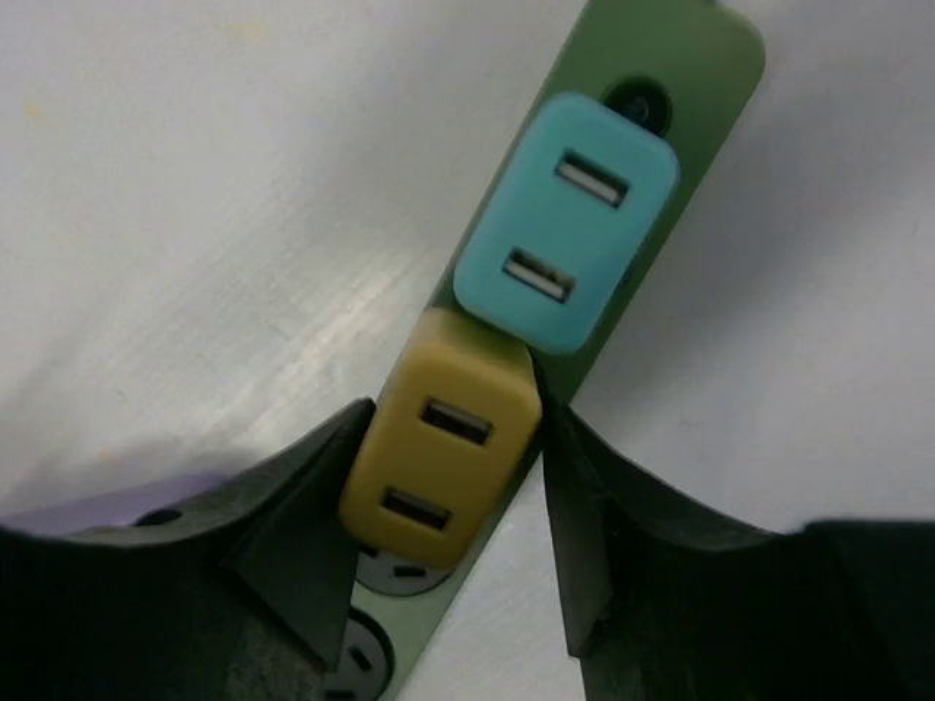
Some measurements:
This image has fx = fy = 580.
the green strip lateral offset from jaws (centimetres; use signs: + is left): -5
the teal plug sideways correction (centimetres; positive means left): -2
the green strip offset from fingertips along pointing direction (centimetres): 6
